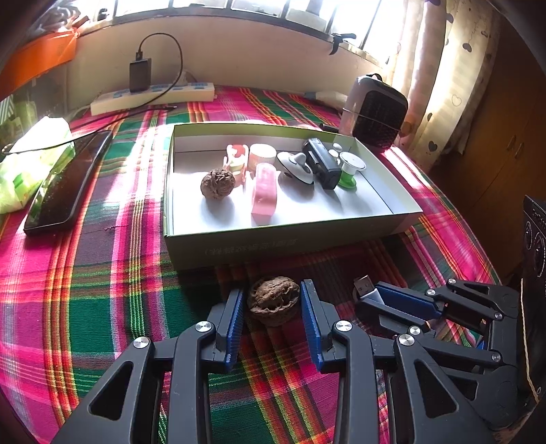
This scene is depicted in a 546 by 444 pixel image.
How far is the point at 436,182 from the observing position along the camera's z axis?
31.98 inches

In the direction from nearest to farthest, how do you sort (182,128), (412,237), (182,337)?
(182,337), (182,128), (412,237)

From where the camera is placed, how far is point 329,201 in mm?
211

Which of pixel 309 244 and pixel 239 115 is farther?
pixel 239 115

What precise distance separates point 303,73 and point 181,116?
1.308 feet

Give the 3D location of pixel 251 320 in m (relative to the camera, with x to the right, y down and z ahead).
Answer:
(-0.013, 0.059, 0.118)

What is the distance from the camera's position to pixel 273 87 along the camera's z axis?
49.8cm

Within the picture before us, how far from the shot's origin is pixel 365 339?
66 millimetres

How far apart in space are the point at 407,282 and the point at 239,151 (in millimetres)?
209

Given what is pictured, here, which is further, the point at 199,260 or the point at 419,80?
the point at 419,80

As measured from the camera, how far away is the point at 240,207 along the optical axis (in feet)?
0.573

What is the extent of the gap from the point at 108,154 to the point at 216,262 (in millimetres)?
199

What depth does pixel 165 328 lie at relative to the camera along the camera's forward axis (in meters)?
0.100

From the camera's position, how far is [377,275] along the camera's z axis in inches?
6.48

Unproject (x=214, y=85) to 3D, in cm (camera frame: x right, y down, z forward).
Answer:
(-14.5, -34.3, 43.5)

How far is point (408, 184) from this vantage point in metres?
0.315

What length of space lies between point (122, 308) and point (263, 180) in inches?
5.53

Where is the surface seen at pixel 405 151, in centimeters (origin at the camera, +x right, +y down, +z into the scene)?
(37.2, -20.4, 48.6)

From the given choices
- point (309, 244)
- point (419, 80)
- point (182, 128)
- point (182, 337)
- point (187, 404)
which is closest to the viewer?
point (187, 404)

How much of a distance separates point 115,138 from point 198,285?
0.792 feet

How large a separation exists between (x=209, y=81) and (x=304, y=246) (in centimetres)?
49.4

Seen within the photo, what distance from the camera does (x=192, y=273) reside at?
0.128 meters
